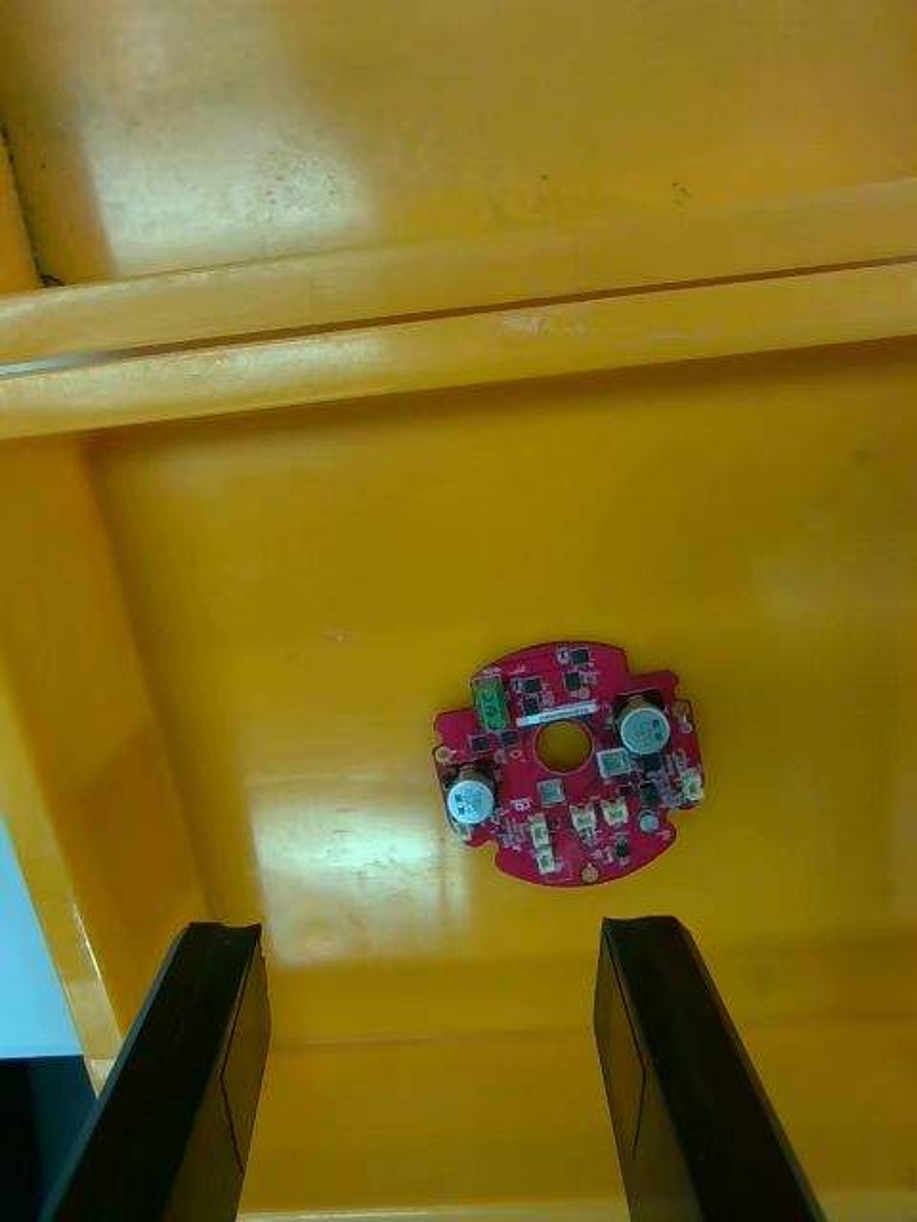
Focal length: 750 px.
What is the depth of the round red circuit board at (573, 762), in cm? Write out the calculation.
True span ≈ 8.9 cm
Edge pixels: (444, 795), (695, 733)
Span in the image = √((695 − 444)² + (795 − 733)²) = 259 px
Depth = focal length × true span / span in the image = 750 × 8.9 / 259 = 25.8 cm
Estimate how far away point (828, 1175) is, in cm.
25.9
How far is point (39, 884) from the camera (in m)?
0.23
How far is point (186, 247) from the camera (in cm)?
22.6
